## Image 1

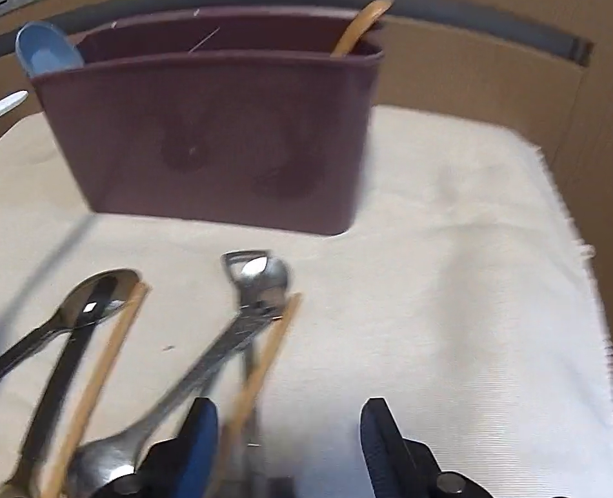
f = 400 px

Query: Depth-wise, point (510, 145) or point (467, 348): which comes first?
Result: point (467, 348)
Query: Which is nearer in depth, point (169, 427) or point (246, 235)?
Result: point (169, 427)
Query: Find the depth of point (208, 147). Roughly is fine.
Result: 7 in
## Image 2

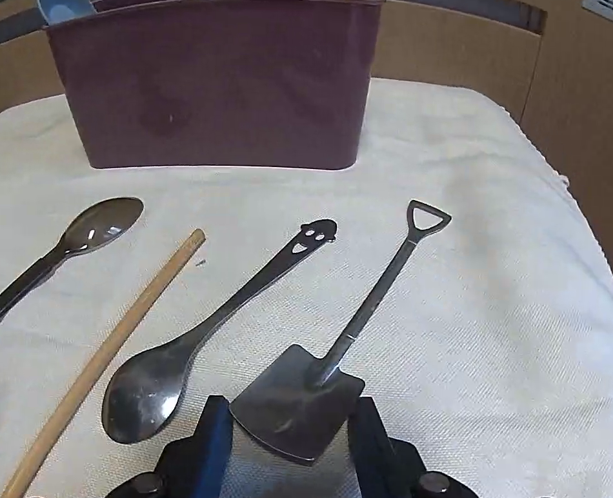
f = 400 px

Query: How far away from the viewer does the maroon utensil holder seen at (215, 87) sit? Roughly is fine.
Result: 7 in
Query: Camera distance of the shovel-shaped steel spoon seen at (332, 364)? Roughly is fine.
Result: 5 in
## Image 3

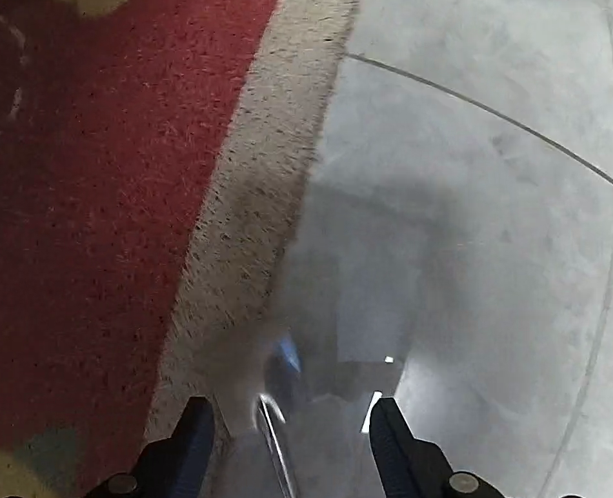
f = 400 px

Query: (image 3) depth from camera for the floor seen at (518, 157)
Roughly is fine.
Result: 7 in
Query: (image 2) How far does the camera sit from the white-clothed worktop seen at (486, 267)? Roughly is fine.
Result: 6 in
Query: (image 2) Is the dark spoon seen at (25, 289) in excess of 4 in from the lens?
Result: yes
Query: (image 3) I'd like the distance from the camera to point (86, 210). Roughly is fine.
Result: 7 in
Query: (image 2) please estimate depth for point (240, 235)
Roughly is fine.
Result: 7 in
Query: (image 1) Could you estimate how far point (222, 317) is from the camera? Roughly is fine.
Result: 7 in
